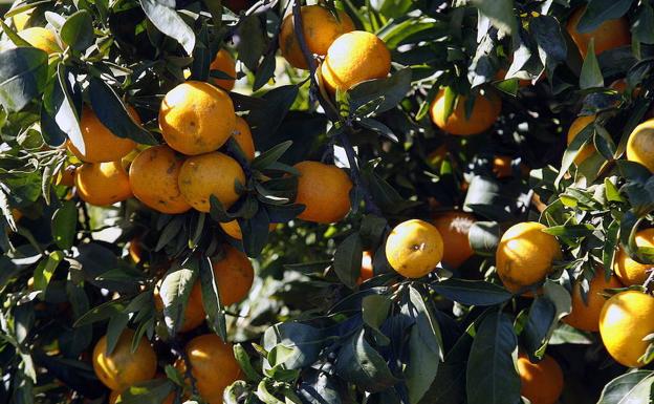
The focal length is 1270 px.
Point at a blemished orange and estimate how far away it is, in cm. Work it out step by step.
Pixel: (196, 118)
Edges: (159, 123), (234, 113)
Span in pixels = √((234 - 159)² + (123 - 113)²) = 76 px
Actual span ≈ 6.8 cm
Distance = focal length · actual span / span in pixels = 1270 · 6.8 / 76 = 113.6 cm
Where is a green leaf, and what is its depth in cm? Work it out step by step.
Pixel: (472, 292)
Edges: (431, 286), (511, 296)
Span in pixels = √((511 - 431)² + (296 - 286)²) = 81 px
Actual span ≈ 7.7 cm
Distance = focal length · actual span / span in pixels = 1270 · 7.7 / 81 = 120.7 cm
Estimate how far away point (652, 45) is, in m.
1.188
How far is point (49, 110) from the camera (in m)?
1.125
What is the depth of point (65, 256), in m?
1.346
